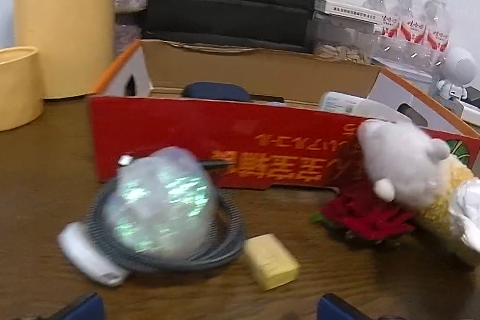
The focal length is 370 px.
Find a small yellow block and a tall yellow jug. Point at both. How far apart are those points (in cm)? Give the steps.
Small yellow block: pixel (271, 262), depth: about 19.9 cm
Tall yellow jug: pixel (65, 5), depth: about 35.6 cm
Gap in the image plane: about 34.2 cm
Depth gap = 35.6 - 19.9 = 15.7 cm
Straight-line distance = sqrt(gap in the image plane^2 + depth gap^2) = sqrt(34.2^2 + 15.7^2) = 37.6 cm
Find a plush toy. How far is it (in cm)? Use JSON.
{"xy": [408, 162], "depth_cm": 19.2}
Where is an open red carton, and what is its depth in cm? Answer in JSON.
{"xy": [261, 147], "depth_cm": 25.4}
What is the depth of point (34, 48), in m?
0.36
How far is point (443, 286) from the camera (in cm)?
20.6
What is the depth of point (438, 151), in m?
0.19
